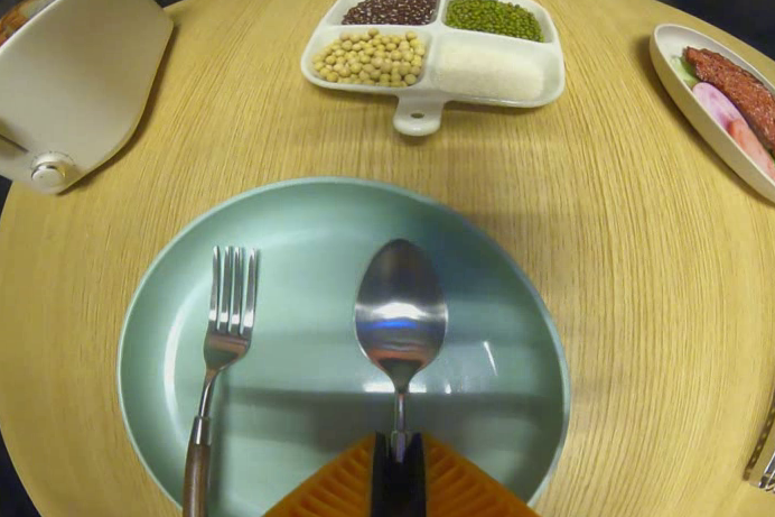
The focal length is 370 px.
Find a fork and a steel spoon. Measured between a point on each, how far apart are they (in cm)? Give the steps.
Fork: pixel (223, 344), depth ≈ 15.8 cm
Steel spoon: pixel (401, 313), depth ≈ 14.9 cm
Difference in the image plane ≈ 8.6 cm
Depth difference = 15.8 - 14.9 = 0.9 cm
Straight-line distance = √(difference in the image plane² + depth difference²) = √(8.6² + 0.9²) = 8.6 cm
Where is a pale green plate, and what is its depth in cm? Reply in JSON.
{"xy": [301, 243], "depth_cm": 16.3}
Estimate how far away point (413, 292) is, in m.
0.150
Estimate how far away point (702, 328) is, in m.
0.149
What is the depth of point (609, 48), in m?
0.181
